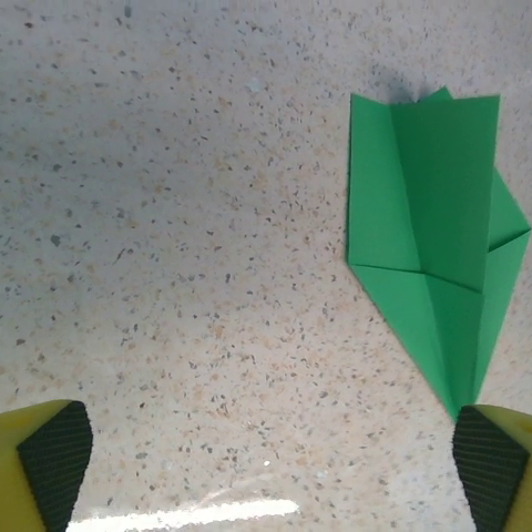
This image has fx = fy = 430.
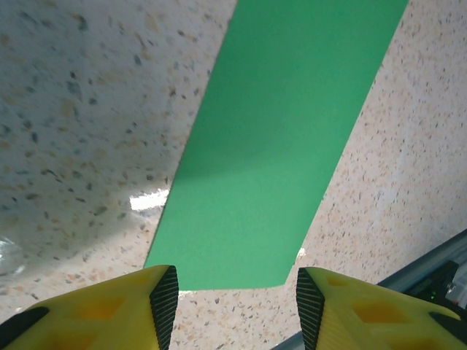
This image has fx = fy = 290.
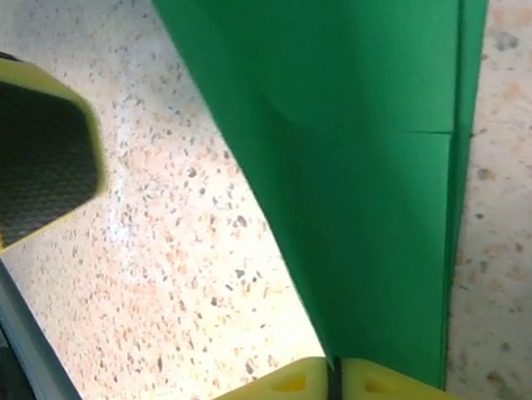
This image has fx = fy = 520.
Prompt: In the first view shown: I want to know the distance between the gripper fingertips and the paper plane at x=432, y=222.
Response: 18.3 cm

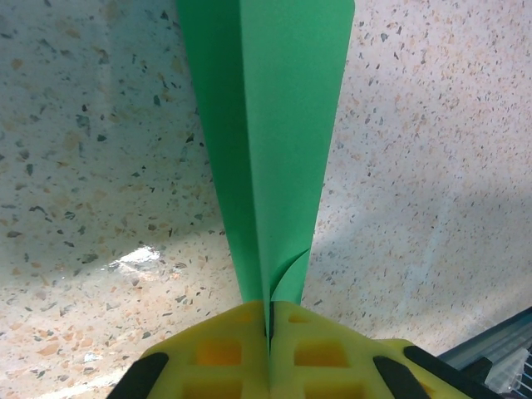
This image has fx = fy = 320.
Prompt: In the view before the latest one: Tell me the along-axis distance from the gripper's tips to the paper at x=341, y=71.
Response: 3.8 cm

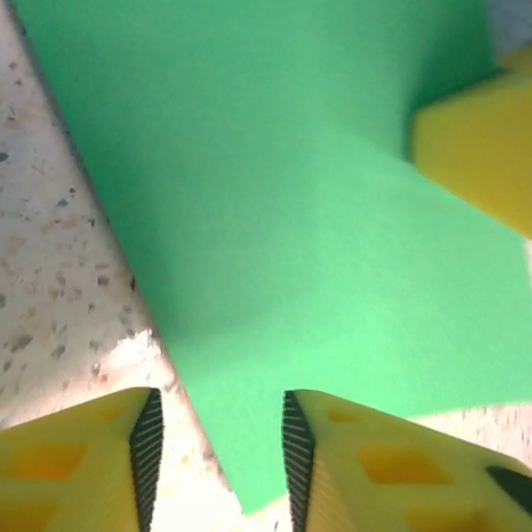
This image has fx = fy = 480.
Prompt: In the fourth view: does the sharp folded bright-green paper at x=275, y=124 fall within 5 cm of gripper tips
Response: nope

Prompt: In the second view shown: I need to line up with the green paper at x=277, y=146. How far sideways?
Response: right: 1.9 cm

